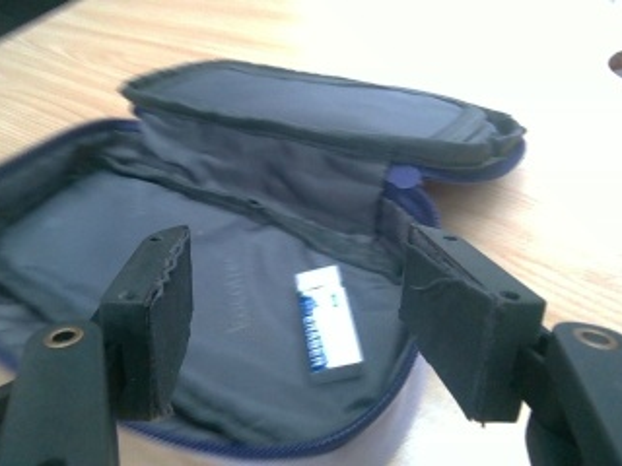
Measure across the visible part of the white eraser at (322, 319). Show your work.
Actual size ≈ 1.7 cm
Endpoints: (304, 323), (350, 313)
Size in the image = √((350 - 304)² + (323 - 313)²) = 47 px
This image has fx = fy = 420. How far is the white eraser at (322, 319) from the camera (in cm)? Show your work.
Distance from the camera = focal length · actual size / size in the image = 420 · 1.7 / 47 = 15.2 cm
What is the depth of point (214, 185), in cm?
23.0
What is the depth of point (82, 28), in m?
0.44
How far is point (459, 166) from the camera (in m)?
0.16
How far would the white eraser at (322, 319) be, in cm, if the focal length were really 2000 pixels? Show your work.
Distance from the camera = focal length · actual size / size in the image = 2000 · 1.7 / 47 = 72.3 cm
